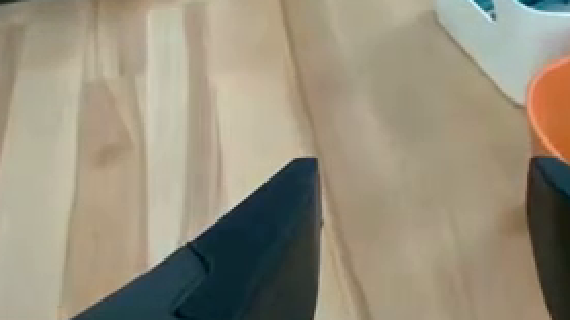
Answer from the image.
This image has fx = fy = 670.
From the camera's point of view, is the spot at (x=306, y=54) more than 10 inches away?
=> Yes.
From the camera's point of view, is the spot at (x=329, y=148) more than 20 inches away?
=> No.
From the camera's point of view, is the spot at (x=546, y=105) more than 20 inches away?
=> No.
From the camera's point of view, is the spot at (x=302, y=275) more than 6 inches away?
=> No.
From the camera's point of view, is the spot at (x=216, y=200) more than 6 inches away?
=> Yes.
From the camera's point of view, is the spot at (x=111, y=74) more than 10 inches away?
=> Yes.
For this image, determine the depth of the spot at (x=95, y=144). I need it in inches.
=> Looks like 17 inches.
